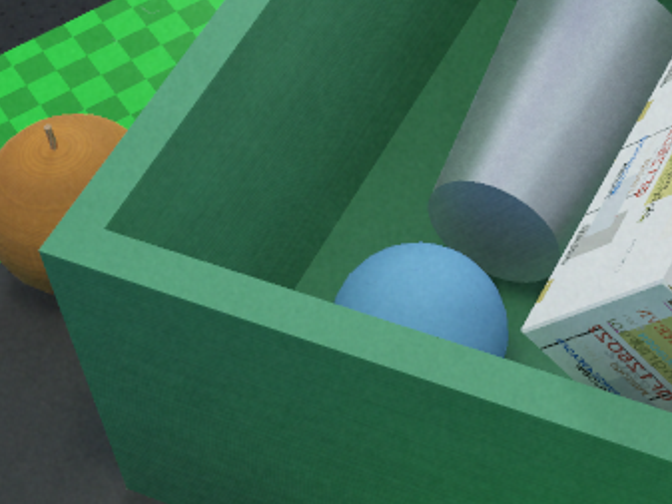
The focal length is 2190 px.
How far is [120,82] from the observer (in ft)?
2.741

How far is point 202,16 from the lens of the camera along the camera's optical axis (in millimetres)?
853

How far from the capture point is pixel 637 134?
0.621 m

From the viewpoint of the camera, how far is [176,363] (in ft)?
2.076

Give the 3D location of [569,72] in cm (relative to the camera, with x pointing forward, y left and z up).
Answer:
(71.4, -7.6, 5.9)

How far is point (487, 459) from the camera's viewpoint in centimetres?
58.9

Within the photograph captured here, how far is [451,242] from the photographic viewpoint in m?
0.728

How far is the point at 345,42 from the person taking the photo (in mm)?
734

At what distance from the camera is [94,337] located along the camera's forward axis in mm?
645

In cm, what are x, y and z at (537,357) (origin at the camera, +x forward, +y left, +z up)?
(71.9, -6.6, -3.4)

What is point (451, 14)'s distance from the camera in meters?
0.810
